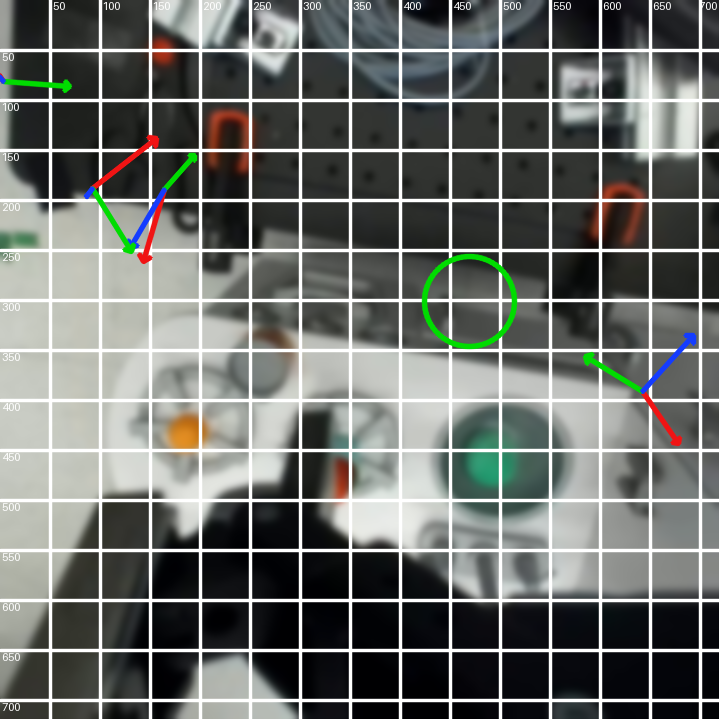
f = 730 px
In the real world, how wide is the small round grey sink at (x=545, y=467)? Approx. 162 mm.
